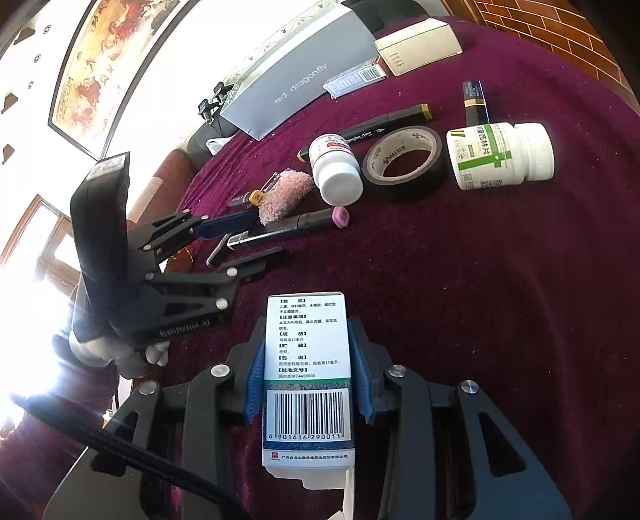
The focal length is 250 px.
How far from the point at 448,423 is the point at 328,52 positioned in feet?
1.37

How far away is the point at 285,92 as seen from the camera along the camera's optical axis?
330 millimetres

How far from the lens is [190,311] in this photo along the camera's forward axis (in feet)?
0.41

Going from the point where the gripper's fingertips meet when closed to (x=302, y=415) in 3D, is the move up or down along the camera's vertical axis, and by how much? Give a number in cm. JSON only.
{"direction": "down", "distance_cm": 1.9}

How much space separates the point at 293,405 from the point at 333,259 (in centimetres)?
10.0

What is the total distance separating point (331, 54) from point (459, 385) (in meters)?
0.41

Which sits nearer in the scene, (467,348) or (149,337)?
(467,348)

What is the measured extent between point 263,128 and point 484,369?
0.46 meters

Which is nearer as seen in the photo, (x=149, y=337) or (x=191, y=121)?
(x=149, y=337)

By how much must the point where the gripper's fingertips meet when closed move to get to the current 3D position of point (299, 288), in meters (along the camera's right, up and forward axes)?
(-0.007, 0.019, 0.040)

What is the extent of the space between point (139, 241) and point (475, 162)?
223mm

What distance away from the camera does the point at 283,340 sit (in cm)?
9.8

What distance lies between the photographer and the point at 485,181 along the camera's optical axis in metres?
0.09

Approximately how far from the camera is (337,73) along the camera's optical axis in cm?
29.7

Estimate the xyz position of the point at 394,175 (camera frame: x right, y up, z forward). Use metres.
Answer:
(0.060, 0.061, 0.155)

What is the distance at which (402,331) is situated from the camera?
0.11m

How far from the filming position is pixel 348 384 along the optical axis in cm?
8.4

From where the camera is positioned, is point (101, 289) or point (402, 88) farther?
point (402, 88)

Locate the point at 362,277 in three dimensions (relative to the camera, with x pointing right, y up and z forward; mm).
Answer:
(31, -8, 138)

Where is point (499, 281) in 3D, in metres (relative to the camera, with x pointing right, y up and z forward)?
(0.084, -0.008, 0.084)

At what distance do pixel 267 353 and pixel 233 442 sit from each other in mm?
107

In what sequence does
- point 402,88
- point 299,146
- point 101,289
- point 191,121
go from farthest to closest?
1. point 191,121
2. point 299,146
3. point 402,88
4. point 101,289

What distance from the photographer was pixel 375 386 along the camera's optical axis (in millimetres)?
70

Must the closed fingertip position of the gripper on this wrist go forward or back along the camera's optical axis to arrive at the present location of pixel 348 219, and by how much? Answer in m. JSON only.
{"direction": "forward", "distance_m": 0.036}

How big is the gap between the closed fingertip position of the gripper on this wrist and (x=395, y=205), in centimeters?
9.2

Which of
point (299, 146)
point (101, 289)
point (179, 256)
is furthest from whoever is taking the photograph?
point (179, 256)

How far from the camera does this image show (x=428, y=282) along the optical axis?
0.358 feet
